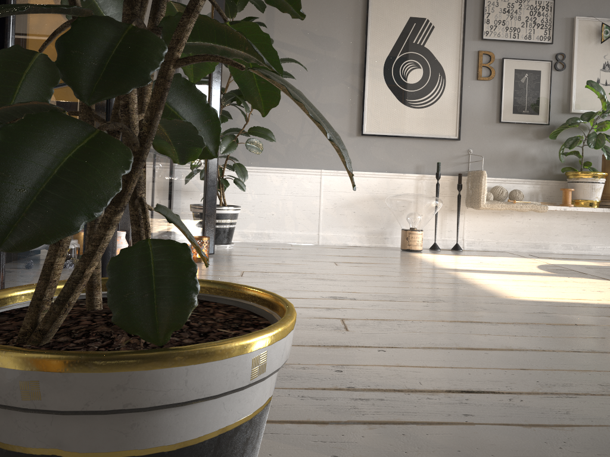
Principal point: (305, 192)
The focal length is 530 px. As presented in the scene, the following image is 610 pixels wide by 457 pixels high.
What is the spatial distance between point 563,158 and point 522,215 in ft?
1.81

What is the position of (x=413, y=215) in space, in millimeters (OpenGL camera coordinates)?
(796, -166, -3860)

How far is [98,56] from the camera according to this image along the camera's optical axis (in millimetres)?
439

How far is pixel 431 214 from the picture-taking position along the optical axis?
153 inches

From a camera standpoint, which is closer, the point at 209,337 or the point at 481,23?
the point at 209,337

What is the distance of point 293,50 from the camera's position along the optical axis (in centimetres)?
420

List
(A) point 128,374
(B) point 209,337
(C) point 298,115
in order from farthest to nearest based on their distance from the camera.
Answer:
(C) point 298,115 > (B) point 209,337 > (A) point 128,374

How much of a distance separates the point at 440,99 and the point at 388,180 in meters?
0.78

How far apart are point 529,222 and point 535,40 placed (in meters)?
1.49

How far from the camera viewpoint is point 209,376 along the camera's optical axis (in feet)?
1.44

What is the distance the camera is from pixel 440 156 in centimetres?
429

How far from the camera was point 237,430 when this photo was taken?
49 cm

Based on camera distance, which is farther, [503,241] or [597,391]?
[503,241]

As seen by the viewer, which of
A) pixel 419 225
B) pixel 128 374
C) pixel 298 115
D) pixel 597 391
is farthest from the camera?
pixel 298 115

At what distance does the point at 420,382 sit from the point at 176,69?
7.68 feet

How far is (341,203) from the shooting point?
4.24m

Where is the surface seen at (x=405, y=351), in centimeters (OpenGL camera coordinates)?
(27, -43, -143)

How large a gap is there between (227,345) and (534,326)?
162 centimetres

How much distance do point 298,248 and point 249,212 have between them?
1.85 feet

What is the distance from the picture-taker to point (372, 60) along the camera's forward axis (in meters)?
4.22

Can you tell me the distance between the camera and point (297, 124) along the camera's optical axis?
4210 millimetres

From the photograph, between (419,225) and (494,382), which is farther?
(419,225)

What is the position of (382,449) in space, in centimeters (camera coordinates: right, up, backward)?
(13, -43, -89)
